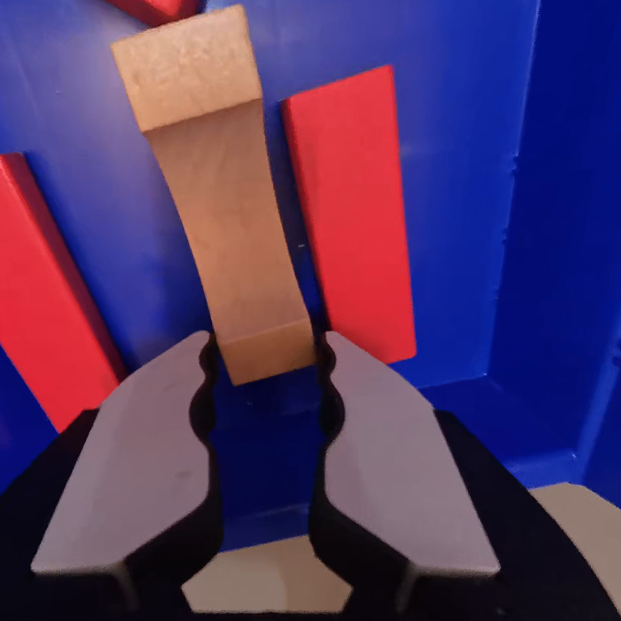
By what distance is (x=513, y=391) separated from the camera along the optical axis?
0.171 m

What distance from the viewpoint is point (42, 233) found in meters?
0.114

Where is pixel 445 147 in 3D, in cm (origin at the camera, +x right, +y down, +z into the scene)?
(4.2, -5.0, 14.6)

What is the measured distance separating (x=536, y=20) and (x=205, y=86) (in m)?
0.102

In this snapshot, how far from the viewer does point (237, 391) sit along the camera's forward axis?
0.163 m

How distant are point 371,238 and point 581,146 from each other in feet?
0.198

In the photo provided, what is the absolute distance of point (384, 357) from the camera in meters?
0.151

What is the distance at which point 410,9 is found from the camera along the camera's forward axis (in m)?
0.130

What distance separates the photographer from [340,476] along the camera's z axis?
7.3 cm

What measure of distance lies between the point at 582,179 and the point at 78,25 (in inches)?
5.64

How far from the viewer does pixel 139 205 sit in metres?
0.131

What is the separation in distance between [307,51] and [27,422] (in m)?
0.151

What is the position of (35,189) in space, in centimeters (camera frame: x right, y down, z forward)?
(-8.1, -3.4, 11.8)

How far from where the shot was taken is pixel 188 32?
0.302 feet

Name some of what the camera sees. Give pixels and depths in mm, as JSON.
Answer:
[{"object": "red bar", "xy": [351, 210], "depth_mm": 129}, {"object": "tan arch block", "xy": [225, 210], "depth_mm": 117}]
